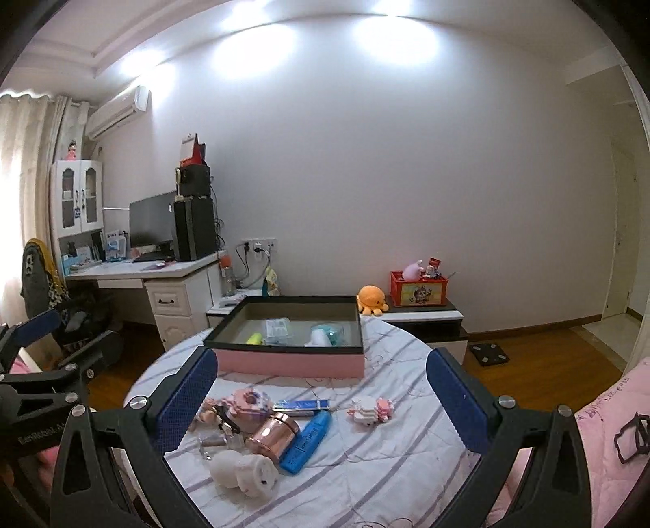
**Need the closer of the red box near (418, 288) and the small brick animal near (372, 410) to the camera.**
the small brick animal

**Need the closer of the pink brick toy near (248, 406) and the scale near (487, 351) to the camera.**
the pink brick toy

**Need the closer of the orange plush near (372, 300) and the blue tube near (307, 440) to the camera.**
the blue tube

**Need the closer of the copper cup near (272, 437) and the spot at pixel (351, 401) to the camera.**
the copper cup near (272, 437)

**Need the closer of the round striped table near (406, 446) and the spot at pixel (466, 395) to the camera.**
the spot at pixel (466, 395)

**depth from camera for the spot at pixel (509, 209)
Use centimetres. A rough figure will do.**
136 centimetres

